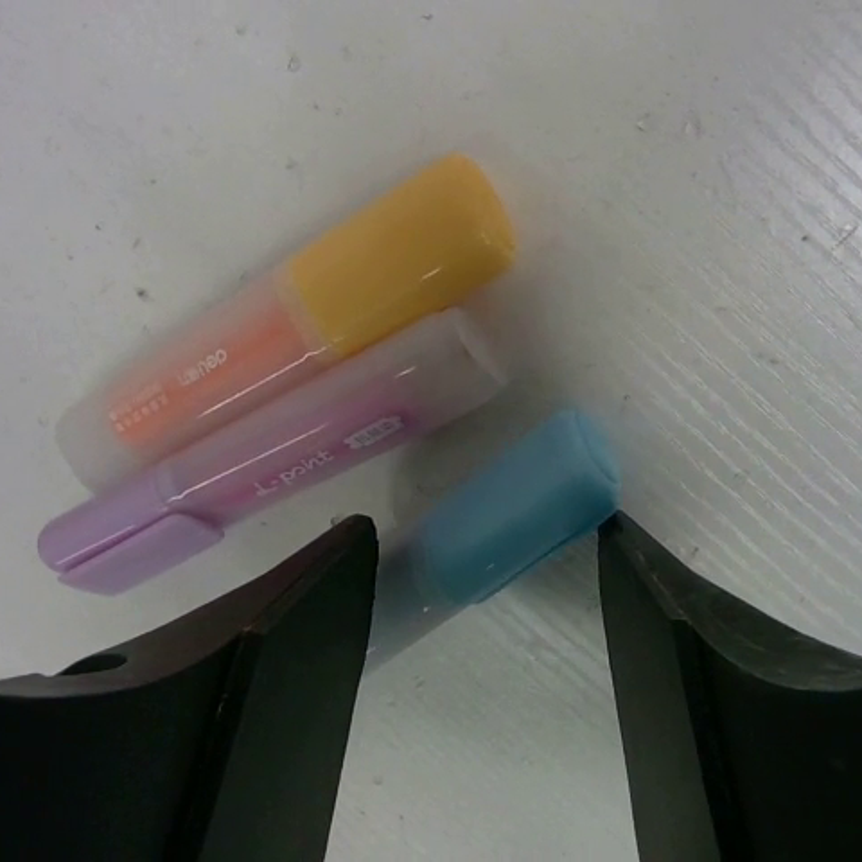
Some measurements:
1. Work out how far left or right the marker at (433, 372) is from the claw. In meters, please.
0.010 left
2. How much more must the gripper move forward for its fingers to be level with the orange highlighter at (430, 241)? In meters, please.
0.027
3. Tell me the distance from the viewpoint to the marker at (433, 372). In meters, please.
0.137
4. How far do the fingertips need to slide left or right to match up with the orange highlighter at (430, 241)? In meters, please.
0.009 left
